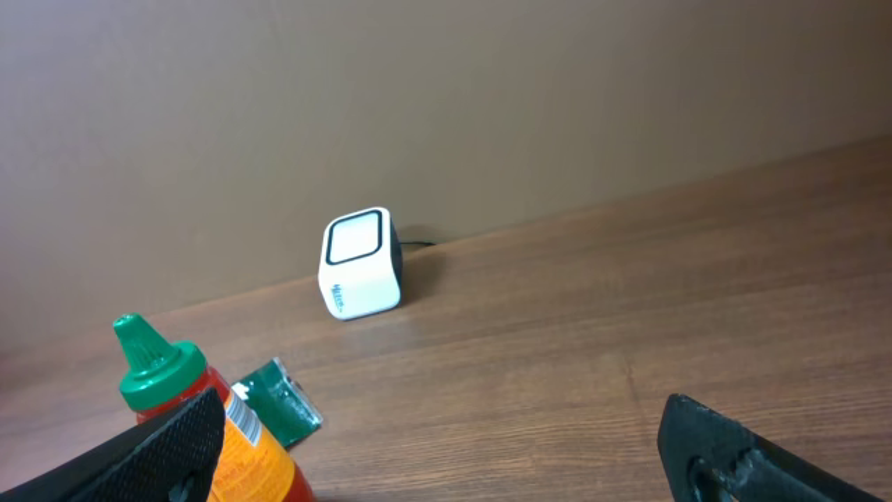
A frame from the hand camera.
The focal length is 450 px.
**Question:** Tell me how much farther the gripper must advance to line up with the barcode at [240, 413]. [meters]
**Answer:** ~0.11m

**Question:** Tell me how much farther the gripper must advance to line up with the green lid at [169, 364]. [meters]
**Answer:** ~0.10m

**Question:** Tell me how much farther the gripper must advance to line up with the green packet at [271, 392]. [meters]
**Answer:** ~0.27m

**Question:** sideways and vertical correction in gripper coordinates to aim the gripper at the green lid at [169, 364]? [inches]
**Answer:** 5in to the left; 3in down

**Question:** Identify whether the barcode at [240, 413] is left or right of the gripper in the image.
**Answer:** left

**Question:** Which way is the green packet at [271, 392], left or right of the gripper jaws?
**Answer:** left

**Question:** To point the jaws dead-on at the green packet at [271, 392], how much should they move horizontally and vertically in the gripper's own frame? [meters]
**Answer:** 0.17m to the left; 0.24m down

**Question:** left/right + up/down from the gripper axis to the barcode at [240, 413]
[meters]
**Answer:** 0.11m to the left; 0.11m down

